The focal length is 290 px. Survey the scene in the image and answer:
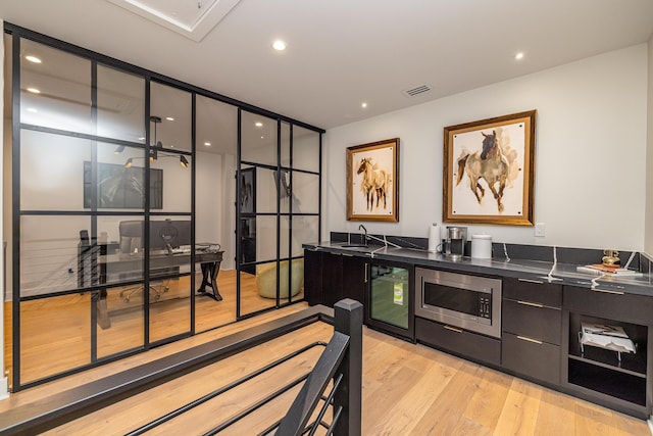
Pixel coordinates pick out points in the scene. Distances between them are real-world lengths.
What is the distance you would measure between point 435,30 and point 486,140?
132 centimetres

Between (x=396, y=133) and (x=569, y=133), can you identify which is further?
(x=396, y=133)

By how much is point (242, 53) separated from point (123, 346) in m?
2.79

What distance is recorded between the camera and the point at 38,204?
86.3 inches

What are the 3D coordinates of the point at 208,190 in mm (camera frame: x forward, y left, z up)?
(5949, 2437, 570)

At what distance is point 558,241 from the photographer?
2.56 meters

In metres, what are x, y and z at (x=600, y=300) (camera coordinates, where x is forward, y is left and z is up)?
(1.95, -1.86, -0.56)

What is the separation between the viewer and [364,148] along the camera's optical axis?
3.96m

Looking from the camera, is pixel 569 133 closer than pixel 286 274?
Yes

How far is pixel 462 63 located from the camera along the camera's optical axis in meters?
2.52

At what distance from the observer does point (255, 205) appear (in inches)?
145

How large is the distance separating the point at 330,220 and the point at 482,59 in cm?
275

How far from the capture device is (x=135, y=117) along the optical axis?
263cm

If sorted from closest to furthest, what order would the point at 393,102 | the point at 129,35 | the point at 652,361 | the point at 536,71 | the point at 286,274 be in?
the point at 652,361 < the point at 129,35 < the point at 536,71 < the point at 393,102 < the point at 286,274

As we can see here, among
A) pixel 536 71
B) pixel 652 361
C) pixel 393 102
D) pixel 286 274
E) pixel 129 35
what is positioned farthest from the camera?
pixel 286 274

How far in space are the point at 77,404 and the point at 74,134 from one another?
2.52 metres

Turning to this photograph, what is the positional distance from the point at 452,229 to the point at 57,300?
3552 mm

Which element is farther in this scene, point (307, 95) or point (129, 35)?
point (307, 95)

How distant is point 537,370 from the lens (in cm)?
220

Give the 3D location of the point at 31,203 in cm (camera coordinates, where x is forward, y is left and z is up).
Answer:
(216, 222, 11)

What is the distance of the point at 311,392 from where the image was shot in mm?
737

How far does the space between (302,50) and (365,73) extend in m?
0.67

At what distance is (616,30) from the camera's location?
6.73 feet
